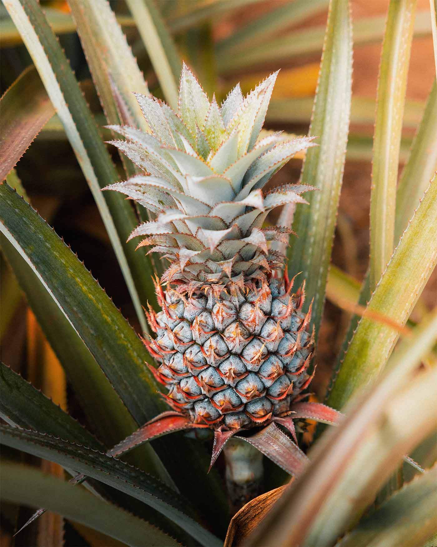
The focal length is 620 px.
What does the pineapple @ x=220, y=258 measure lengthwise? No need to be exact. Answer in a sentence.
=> That's around 24 cm.
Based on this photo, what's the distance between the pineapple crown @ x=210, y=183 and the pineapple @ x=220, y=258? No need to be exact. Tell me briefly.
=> roughly 5 cm
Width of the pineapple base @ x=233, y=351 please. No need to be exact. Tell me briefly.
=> Around 10 cm, I'd say.
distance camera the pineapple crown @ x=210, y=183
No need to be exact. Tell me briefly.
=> 38 cm.
